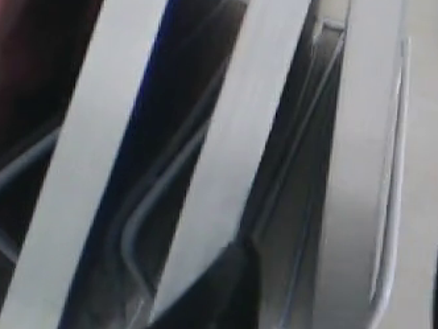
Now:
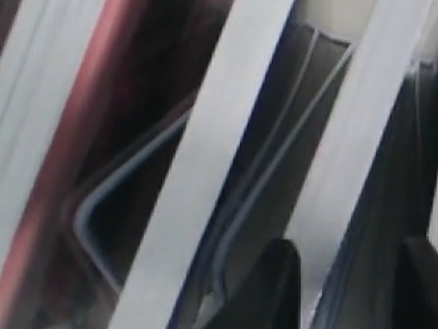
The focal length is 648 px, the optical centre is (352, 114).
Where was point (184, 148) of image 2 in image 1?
[72, 118]
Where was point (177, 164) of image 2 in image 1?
[65, 135]
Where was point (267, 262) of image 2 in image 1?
on the gripper
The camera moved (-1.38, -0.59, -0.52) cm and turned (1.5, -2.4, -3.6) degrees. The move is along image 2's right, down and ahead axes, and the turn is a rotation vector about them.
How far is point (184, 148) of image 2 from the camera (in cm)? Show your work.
Same point in image 1: (72, 118)
Lens distortion: small
Corrected for the turn = (72, 118) rotated by (-1.5, 2.4, 3.6) degrees = (103, 118)
Shift in x = 103 − 184 = -81 px
Pixels from centre = 103 − 352 = -249 px
Depth = (focal length × move right − pixels from centre × move ahead) ÷ shift = (648 × (-1.38) − (-249) × (-0.52)) ÷ (-81) = (-894.24 − 129.48) ÷ (-81) = -1023.72 ÷ (-81) = 12.6 cm
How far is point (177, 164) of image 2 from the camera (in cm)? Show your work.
Same point in image 1: (65, 135)
Lens distortion: small
Corrected for the turn = (65, 135) rotated by (-1.5, 2.4, 3.6) degrees = (95, 135)
Shift in x = 95 − 177 = -82 px
Pixels from centre = 95 − 352 = -257 px
Depth = (focal length × move right − pixels from centre × move ahead) ÷ shift = (648 × (-1.38) − (-257) × (-0.52)) ÷ (-82) = (-894.24 − 133.64) ÷ (-82) = -1027.88 ÷ (-82) = 12.5 cm
